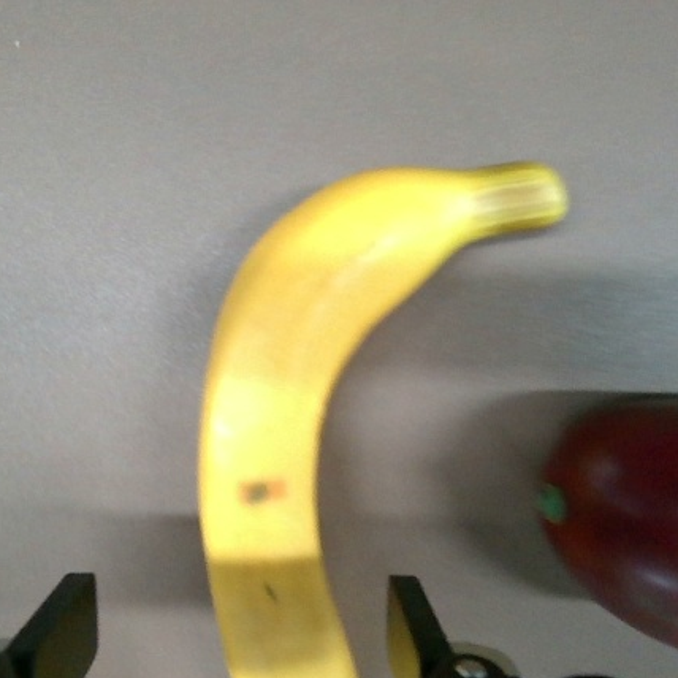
Centering the claw on the banana seen at (x=276, y=428) means moving it 1.0 cm right and 5.2 cm up.
The banana seen at (x=276, y=428) sits 15.5 cm from the camera.
